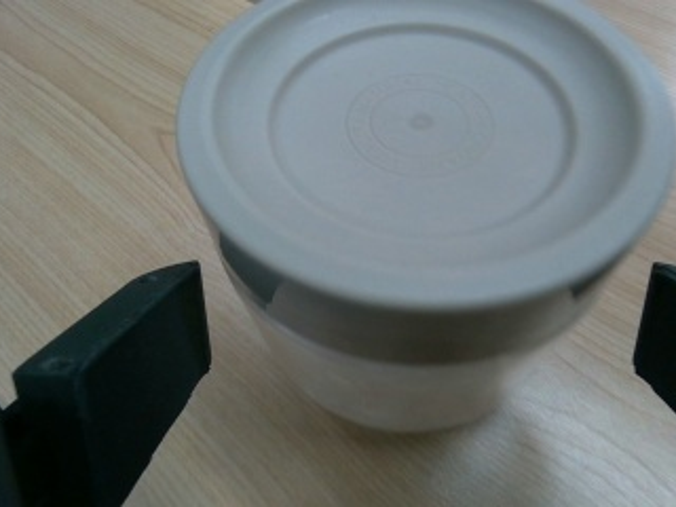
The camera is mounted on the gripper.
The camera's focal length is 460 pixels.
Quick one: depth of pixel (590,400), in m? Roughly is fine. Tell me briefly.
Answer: In this image, the depth of pixel (590,400) is roughly 0.13 meters.
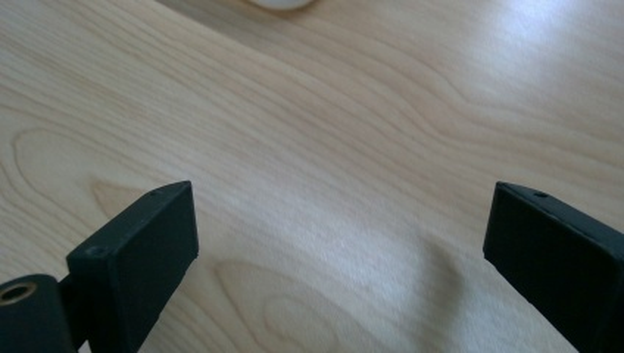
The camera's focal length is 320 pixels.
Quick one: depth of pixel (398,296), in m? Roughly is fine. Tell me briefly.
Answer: In this image, the depth of pixel (398,296) is roughly 0.10 meters.
